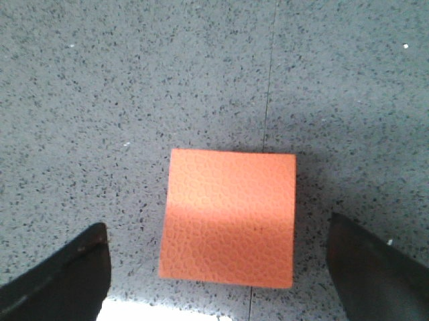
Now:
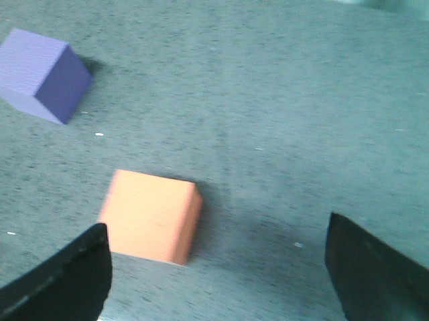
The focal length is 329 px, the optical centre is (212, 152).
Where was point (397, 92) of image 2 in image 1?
out of view
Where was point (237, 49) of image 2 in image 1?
out of view
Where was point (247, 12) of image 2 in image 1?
out of view
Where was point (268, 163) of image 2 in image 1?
[79, 58]
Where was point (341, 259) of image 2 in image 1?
on the gripper
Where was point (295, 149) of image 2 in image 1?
[110, 34]
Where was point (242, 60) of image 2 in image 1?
out of view
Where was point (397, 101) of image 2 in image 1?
out of view
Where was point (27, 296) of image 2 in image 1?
on the gripper
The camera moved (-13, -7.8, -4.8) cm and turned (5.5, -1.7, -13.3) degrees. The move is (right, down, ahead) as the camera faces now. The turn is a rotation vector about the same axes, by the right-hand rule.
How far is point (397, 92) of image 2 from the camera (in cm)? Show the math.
Match in image 1: out of view, so can't triangulate
Depth ≈ 33.0 cm
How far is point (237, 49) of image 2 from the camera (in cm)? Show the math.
Match in image 1: out of view, so can't triangulate
Depth ≈ 36.0 cm
